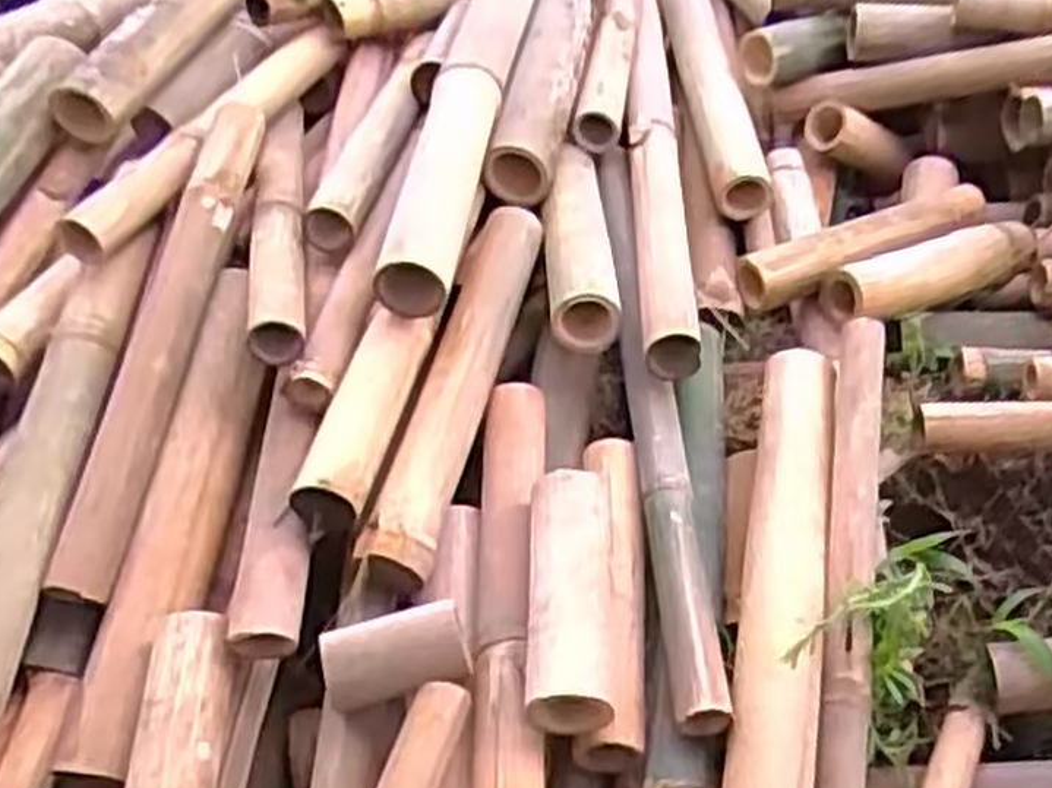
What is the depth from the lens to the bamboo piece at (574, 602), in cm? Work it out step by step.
Edge pixels: (569, 469), (567, 736)
Real size across the view ≈ 20.9 cm
Size in the image = √((569 - 567)² + (736 - 469)²) = 267 px
Focal length ≈ 1180 px
Depth = focal length · real size / size in the image = 1180 · 20.9 / 267 = 92.4 cm
